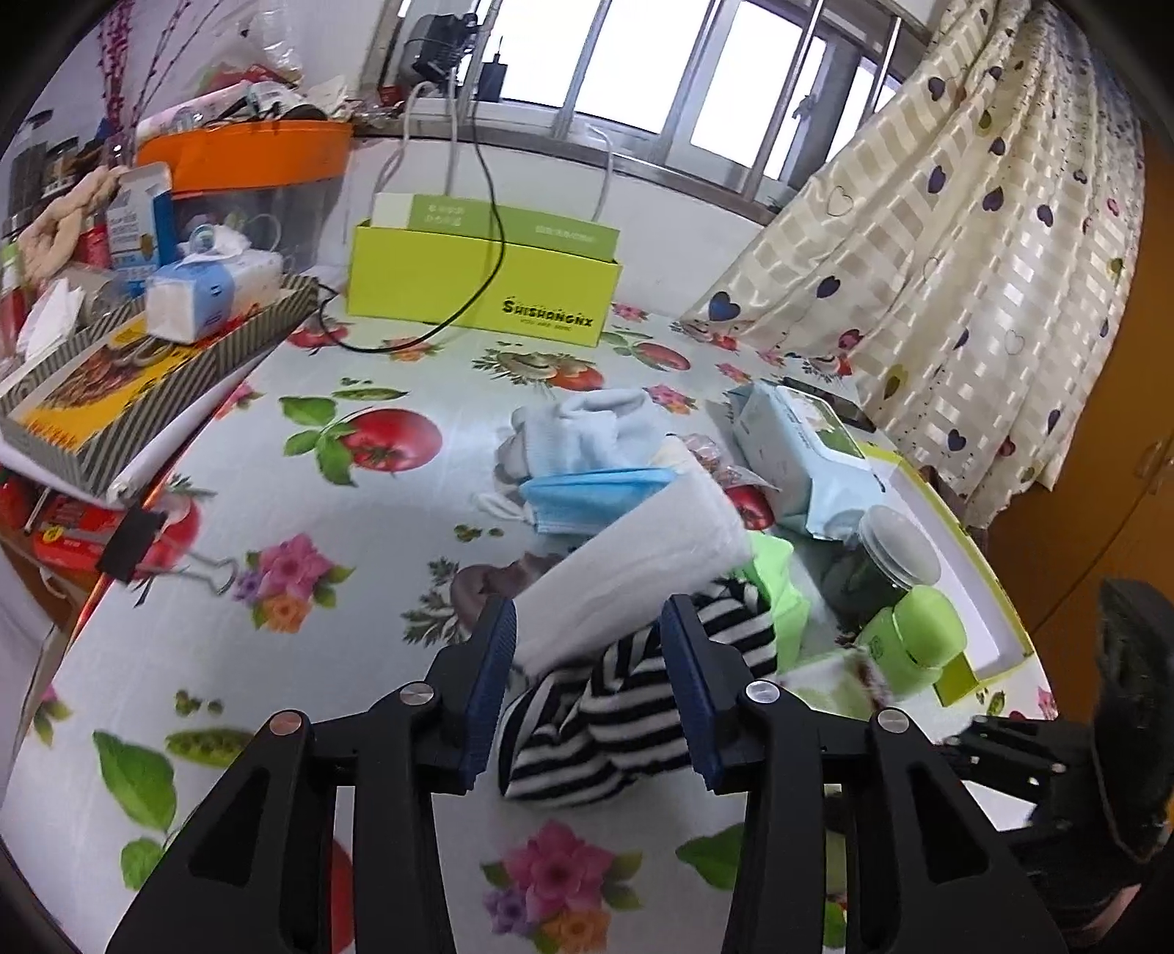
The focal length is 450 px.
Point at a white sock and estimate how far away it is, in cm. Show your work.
Pixel: (632, 566)
Opposite edges: (589, 540), (653, 619)
Size in pixels = √((653 - 589)² + (619 - 540)²) = 102 px
Physical size ≈ 3.8 cm
Depth = focal length · physical size / size in pixels = 450 · 3.8 / 102 = 16.8 cm
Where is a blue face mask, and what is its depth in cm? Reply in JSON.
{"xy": [588, 496], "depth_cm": 22.2}
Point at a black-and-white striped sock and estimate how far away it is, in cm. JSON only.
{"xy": [610, 727], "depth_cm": 13.1}
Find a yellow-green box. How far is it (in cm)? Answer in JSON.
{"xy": [422, 275], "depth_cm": 38.3}
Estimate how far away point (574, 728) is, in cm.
14.1
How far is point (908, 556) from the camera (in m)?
0.225
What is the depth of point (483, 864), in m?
0.115
